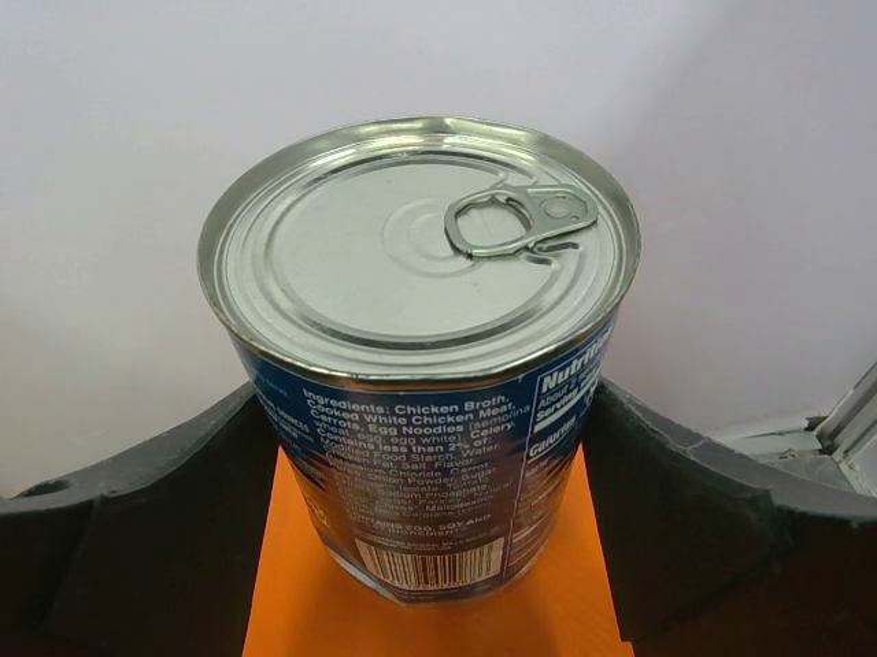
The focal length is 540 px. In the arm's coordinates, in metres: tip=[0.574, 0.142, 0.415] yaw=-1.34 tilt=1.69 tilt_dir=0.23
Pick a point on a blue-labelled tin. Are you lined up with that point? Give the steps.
Blue-labelled tin: at (415, 279)
Spot straight below the gripper: (431, 390)
Error right in the picture ≈ 0.001 m
Error up in the picture ≈ -0.021 m, after correcting for the viewing angle (in raw pixels, the point is above the landing spot)
Picture right, in the arm's axes = (cos(yaw), sin(yaw)) = (cos(-1.34), sin(-1.34)) = (0.229, -0.973)
Picture up, in the arm's axes = (-sin(yaw), cos(yaw)) = (0.973, 0.229)
Move = error right · picture right + error up · picture up = 0.001 · (0.229, -0.973) + (-0.021) · (0.973, 0.229) = (-0.020, -0.006) m
Target = tip + move = (0.574, 0.142) + (-0.020, -0.006) = (0.554, 0.136) m
Length of the move = √((-0.020)² + (-0.006)²) = 0.021 m
Lined up (within 0.02 m)? 0.021 ≥ 0.02, so no
